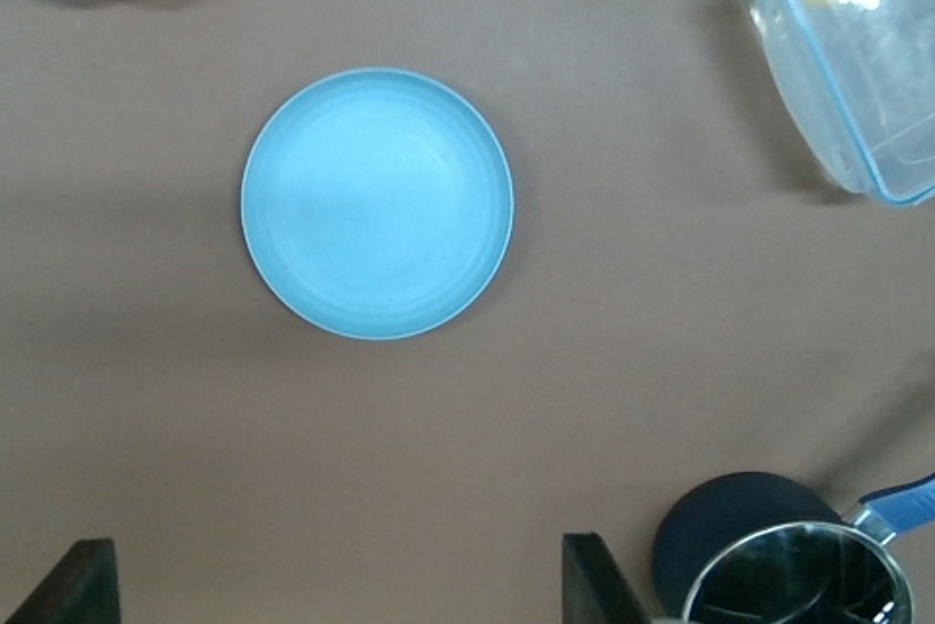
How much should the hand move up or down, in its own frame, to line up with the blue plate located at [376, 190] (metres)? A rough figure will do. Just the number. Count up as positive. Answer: 0.07
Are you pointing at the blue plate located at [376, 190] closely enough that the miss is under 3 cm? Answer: No
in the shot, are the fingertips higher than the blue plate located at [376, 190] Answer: No
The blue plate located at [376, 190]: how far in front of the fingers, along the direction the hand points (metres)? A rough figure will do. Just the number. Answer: 0.42
